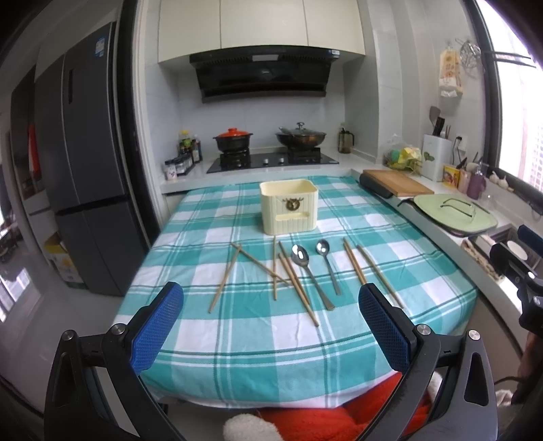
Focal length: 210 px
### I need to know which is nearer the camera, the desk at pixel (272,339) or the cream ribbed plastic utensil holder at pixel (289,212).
The desk

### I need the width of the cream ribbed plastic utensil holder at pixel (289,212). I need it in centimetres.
16.0 centimetres

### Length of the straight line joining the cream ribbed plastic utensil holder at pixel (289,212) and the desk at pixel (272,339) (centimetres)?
35.4 centimetres

